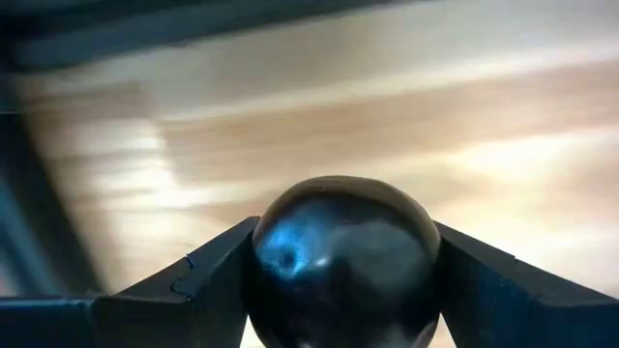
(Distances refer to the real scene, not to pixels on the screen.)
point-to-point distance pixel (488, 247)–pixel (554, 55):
7.6cm
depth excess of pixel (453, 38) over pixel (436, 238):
2.1cm
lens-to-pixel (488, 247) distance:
8.2cm
